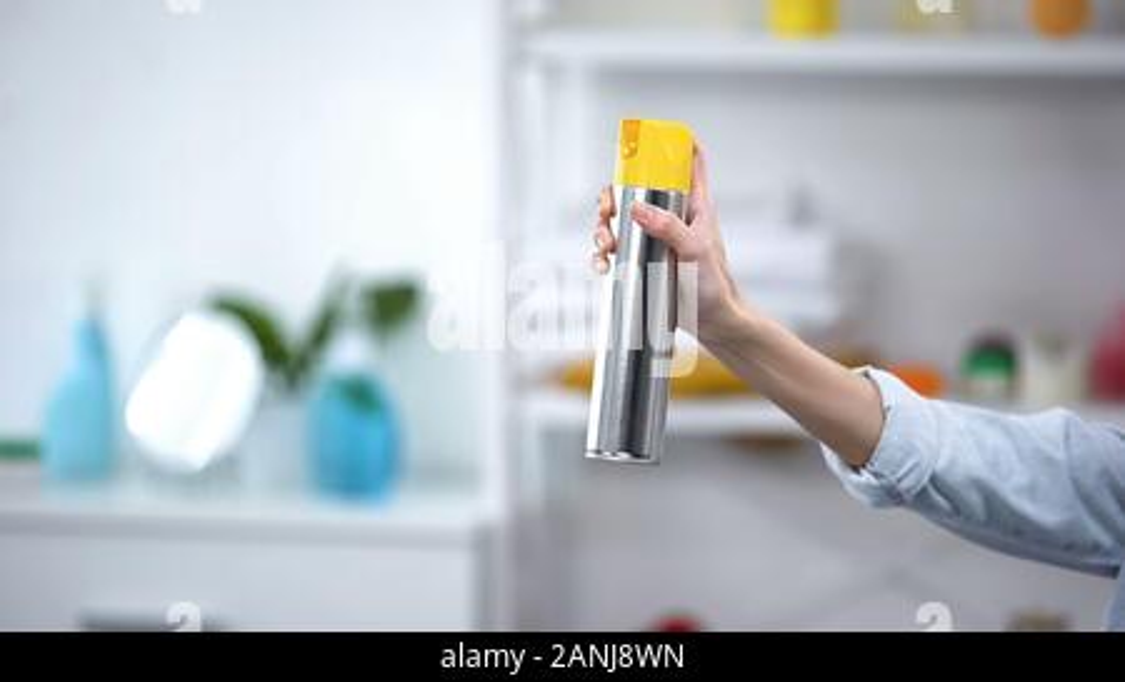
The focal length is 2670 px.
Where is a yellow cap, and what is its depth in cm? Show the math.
Position in the image: (656, 156)
Edge pixels: (618, 143), (691, 166)
Size in pixels = sqrt((691 - 618)**2 + (166 - 143)**2) = 77 px
Real size ~ 5.7 cm
Distance = focal length * real size / size in pixels = 2670 * 5.7 / 77 = 197.6 cm
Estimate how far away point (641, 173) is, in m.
1.991
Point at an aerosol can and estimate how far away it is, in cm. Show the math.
Position in the image: (638, 298)
Edge pixels: (623, 460), (656, 121)
Size in pixels = sqrt((656 - 623)**2 + (460 - 121)**2) = 341 px
Real size ~ 25.5 cm
Distance = focal length * real size / size in pixels = 2670 * 25.5 / 341 = 199.7 cm
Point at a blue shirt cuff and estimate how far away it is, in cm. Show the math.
Position in the image: (893, 448)
Edge pixels: (876, 505), (908, 388)
Size in pixels = sqrt((908 - 876)**2 + (505 - 388)**2) = 121 px
Real size ~ 10.4 cm
Distance = focal length * real size / size in pixels = 2670 * 10.4 / 121 = 229.5 cm
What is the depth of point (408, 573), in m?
3.808
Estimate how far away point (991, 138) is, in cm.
406.5
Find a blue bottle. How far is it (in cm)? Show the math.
Position in the image: (81, 410)
Edge pixels: (73, 480), (93, 316)
Size in pixels = sqrt((93 - 73)**2 + (480 - 316)**2) = 165 px
Real size ~ 25.1 cm
Distance = focal length * real size / size in pixels = 2670 * 25.1 / 165 = 406.2 cm
